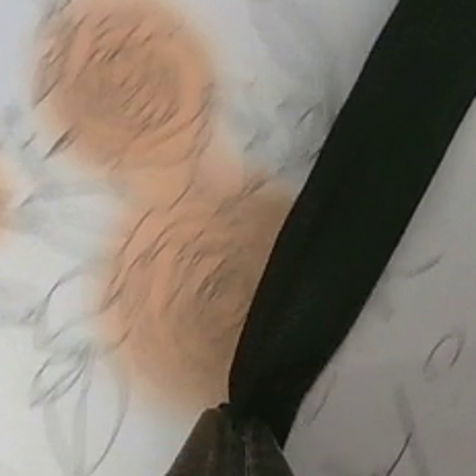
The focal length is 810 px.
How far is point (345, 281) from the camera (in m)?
0.15
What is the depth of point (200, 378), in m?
0.15
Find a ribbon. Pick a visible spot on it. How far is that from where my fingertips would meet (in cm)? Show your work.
Where the fingertips would meet: at (235, 430), depth: about 14.9 cm
Ribbon: at (406, 104), depth: about 14.7 cm
Forward = object depth - fingertip depth = 14.7 - 14.9 = -0.2 cm
Right of the fingertips: about 3.1 cm
Down from the fingertips: about -6.0 cm
Distance = sqrt(forward^2 + right^2 + down^2) = sqrt((-0.2)^2 + 3.1^2 + (-6.0)^2) = 6.8 cm
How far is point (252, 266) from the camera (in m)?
0.15
